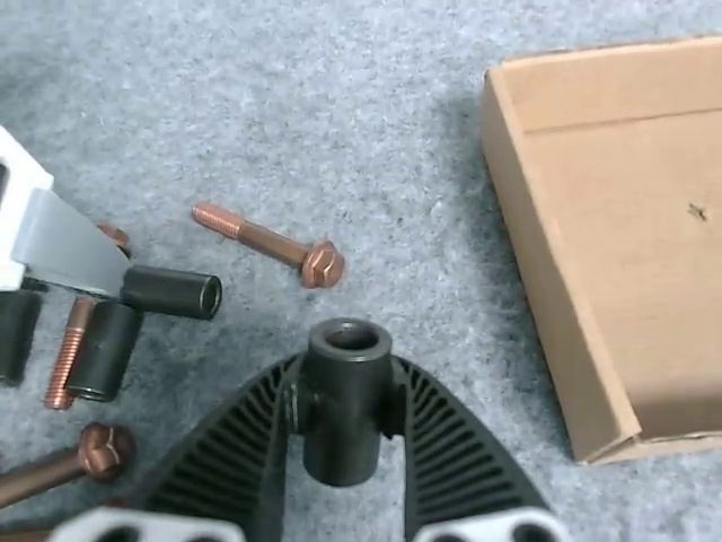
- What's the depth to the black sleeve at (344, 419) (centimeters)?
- 11.7 cm or so.
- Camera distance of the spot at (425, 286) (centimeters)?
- Looks like 20.4 cm.
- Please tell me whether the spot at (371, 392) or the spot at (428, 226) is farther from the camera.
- Probably the spot at (428, 226).
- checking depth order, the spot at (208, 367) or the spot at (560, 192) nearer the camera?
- Looks like the spot at (208, 367).
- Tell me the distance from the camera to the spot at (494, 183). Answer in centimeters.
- About 22.0 cm.
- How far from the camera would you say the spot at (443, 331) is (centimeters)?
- Approximately 19.4 cm.
